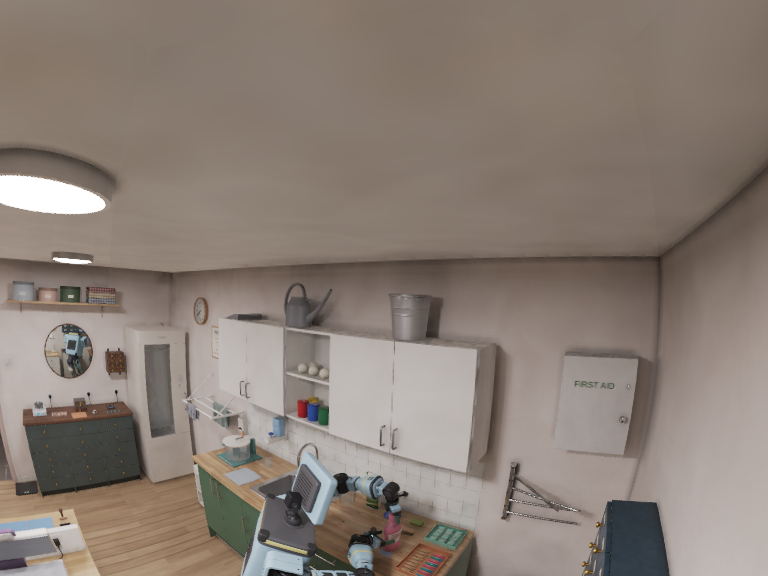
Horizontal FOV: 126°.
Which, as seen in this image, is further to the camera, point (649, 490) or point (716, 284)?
point (649, 490)

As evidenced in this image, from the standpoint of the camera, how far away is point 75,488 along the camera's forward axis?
2.313 m

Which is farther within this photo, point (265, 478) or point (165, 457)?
point (165, 457)

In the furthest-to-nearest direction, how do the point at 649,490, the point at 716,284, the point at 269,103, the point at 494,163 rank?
the point at 649,490 > the point at 716,284 > the point at 494,163 > the point at 269,103

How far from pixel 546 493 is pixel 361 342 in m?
1.337

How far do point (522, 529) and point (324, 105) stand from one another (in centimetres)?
217.3

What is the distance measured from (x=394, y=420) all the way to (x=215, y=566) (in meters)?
2.216

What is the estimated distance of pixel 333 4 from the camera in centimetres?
22.3

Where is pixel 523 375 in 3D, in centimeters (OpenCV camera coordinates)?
(71.8, 45.1, 166.7)

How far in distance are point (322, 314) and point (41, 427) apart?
10.847 feet

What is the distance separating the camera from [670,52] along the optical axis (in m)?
0.200

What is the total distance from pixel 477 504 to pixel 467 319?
1.108 meters

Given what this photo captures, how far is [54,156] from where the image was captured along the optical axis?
409mm

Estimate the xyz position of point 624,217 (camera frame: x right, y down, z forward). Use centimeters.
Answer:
(65.7, -19.3, 78.6)

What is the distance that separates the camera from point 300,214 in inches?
39.48

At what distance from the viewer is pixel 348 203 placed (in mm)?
876

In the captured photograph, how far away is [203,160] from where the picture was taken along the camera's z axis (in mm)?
560

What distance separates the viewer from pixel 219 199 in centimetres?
82.4

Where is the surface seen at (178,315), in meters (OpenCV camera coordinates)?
(-2.578, 0.345, 3.863)

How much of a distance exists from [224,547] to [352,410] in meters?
2.114

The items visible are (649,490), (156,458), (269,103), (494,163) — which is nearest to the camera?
(269,103)

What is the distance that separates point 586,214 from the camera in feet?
2.663

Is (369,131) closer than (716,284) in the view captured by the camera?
Yes
